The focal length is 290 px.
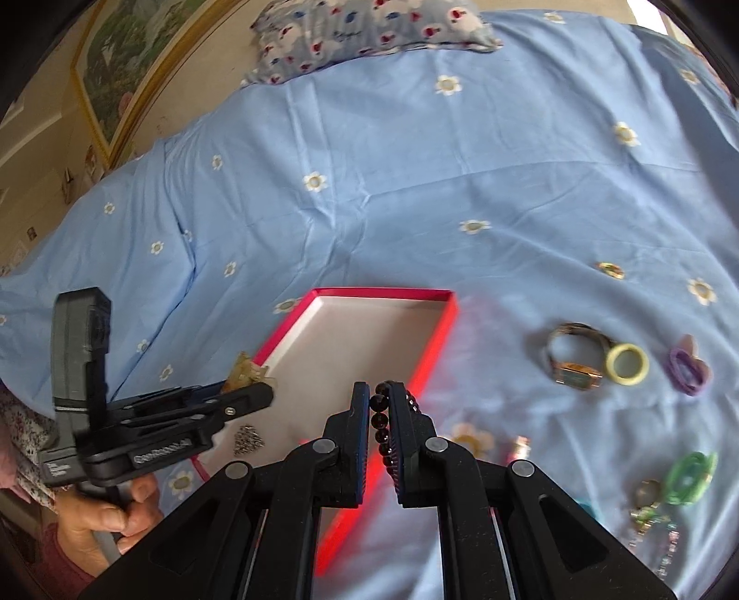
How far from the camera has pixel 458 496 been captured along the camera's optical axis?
0.05 meters

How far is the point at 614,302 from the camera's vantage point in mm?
201

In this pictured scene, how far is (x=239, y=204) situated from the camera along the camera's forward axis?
2.011 ft

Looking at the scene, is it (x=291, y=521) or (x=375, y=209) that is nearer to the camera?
(x=291, y=521)

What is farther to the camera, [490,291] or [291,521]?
[490,291]

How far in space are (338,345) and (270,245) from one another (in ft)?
1.26

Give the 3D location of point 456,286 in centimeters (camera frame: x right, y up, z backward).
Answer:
(8.9, 3.3, -30.1)

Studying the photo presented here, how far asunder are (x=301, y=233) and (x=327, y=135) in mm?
215

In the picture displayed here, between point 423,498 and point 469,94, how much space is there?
1.830ft

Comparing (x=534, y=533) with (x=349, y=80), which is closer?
(x=534, y=533)

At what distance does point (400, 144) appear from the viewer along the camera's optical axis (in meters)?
0.45

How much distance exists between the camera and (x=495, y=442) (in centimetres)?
18.5

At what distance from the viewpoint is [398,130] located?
445mm

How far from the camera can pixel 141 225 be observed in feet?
2.21

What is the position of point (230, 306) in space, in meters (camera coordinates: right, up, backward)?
(-0.299, 0.022, -0.532)

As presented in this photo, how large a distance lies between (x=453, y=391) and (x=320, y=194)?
455 millimetres

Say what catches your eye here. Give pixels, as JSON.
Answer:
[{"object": "patterned pillow", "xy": [369, 33]}, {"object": "dark purple bead bracelet", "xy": [379, 424]}]

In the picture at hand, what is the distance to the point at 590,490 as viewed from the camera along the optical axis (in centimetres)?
12.2
